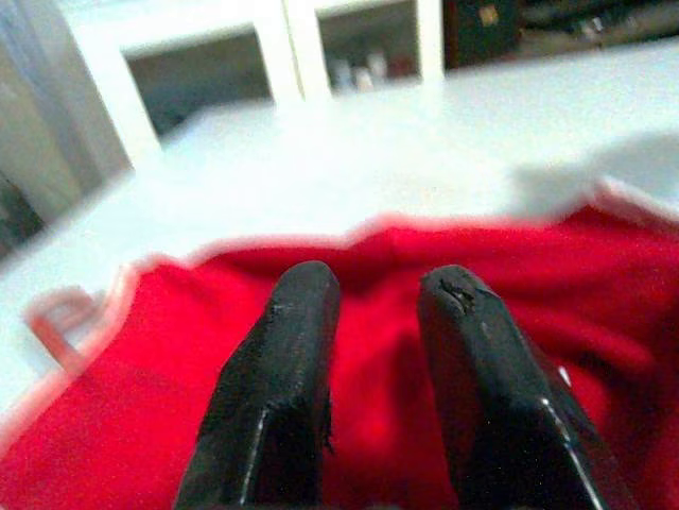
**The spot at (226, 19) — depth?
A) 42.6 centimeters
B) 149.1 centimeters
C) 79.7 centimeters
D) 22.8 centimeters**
C

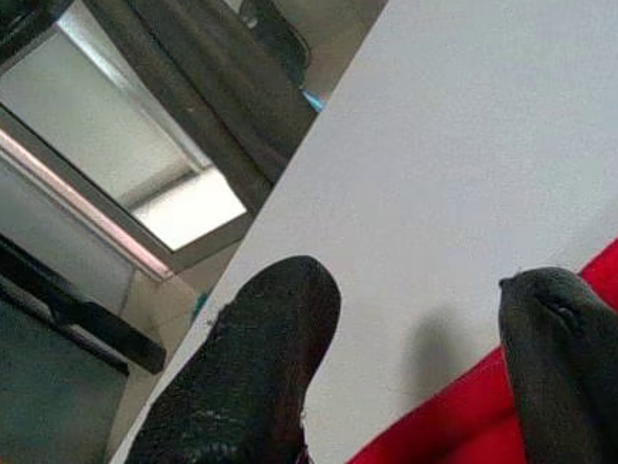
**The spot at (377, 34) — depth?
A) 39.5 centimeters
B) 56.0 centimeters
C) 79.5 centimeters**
A

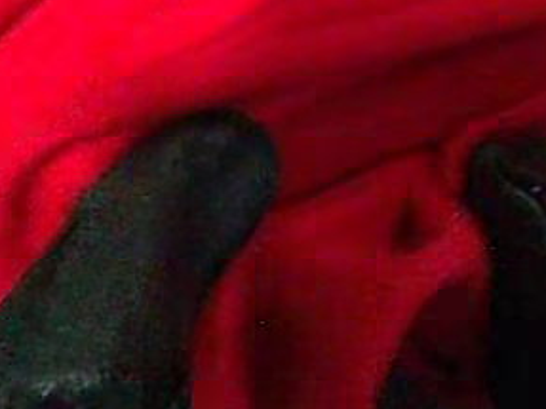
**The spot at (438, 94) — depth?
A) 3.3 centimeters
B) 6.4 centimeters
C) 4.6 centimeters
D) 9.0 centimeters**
D

